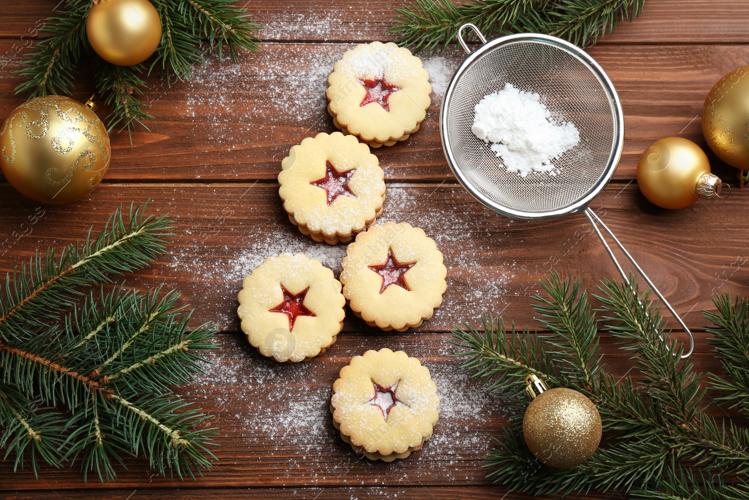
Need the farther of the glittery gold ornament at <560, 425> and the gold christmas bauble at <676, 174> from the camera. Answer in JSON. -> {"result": "gold christmas bauble"}
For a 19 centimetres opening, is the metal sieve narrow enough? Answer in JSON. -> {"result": true}
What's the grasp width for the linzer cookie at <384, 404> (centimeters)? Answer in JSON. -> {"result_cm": 6.0}
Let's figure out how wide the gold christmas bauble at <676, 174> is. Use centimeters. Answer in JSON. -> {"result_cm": 4.2}
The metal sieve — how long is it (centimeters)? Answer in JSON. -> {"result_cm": 24.4}
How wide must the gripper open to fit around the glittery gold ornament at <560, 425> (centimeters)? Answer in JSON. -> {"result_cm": 4.0}
